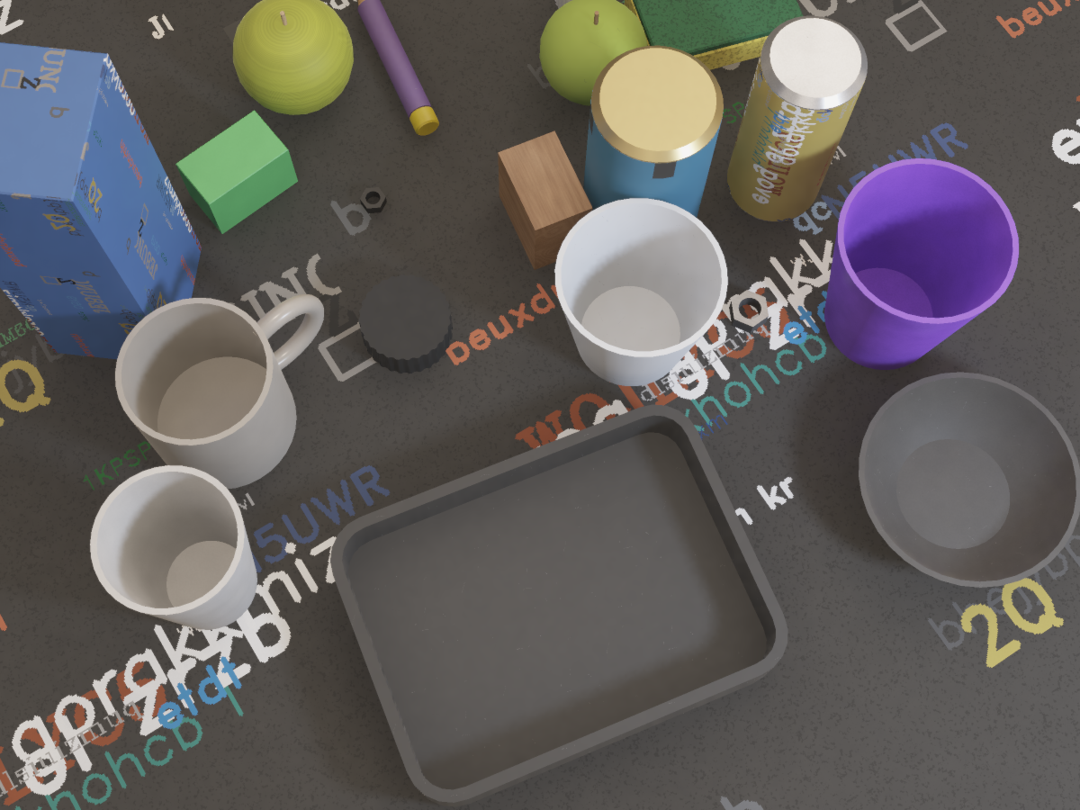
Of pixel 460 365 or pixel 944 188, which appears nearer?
pixel 944 188

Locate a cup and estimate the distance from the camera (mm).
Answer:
(175,548), 768 mm

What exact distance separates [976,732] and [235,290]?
1.517ft

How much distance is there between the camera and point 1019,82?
0.877 m

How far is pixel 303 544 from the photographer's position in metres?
0.782

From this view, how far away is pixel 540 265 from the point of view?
2.731 ft

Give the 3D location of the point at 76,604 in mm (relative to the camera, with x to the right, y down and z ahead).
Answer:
(-242, 104, 770)

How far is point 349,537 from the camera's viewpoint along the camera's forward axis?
0.751 metres

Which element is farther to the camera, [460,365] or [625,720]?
[460,365]

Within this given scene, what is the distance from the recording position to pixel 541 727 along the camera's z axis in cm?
75.0

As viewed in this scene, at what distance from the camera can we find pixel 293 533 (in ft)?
2.572

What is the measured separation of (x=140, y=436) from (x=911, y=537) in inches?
16.36

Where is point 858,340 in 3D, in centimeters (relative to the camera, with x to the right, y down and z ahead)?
(16.9, -3.4, 78.3)

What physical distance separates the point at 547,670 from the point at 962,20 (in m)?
0.465

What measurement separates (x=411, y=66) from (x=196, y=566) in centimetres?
31.5

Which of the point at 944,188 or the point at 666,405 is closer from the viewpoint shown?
the point at 944,188

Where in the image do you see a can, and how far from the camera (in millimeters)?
(795, 116), 732 millimeters

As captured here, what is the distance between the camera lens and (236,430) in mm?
718

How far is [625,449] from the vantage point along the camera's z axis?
79.8 cm
